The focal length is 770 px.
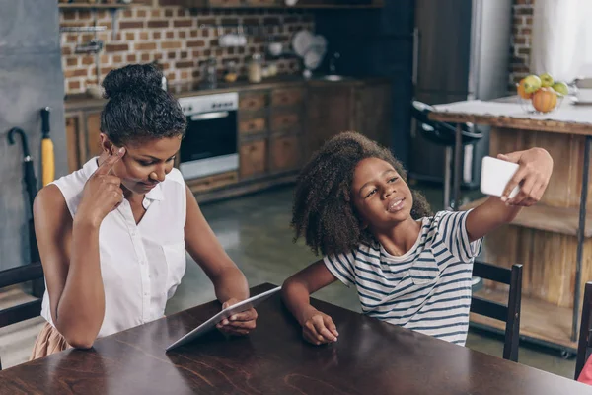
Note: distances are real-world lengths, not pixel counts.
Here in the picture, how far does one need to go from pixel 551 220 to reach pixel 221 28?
410cm

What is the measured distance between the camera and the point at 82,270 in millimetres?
1681

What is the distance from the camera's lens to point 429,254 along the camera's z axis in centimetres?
194

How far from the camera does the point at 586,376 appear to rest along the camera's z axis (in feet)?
5.67

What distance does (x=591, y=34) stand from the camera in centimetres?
620

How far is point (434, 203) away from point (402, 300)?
4178 millimetres

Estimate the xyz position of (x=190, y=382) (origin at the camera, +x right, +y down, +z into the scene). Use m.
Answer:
(-0.20, 0.36, 1.48)

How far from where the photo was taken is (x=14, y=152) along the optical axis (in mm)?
3977

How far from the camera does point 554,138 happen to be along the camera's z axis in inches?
143

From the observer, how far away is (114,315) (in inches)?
74.8

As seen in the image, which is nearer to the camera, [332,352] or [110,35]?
[332,352]

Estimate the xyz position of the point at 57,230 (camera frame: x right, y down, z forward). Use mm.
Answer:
(-550, 76, 1775)

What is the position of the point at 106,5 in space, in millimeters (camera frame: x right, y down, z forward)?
(-1369, -1383, 5539)

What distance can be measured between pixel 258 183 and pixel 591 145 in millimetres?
3682

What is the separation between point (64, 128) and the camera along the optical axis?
13.8 feet

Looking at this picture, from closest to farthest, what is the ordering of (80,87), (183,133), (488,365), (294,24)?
(488,365)
(183,133)
(80,87)
(294,24)

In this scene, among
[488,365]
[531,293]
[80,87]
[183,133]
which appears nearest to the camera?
[488,365]

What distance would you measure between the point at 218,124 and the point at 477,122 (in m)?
2.99

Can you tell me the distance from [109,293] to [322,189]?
1.95 ft

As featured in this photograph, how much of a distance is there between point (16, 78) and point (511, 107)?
249 cm

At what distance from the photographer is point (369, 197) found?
192 cm

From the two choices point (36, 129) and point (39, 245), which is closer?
point (39, 245)

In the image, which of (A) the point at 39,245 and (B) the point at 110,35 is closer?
(A) the point at 39,245
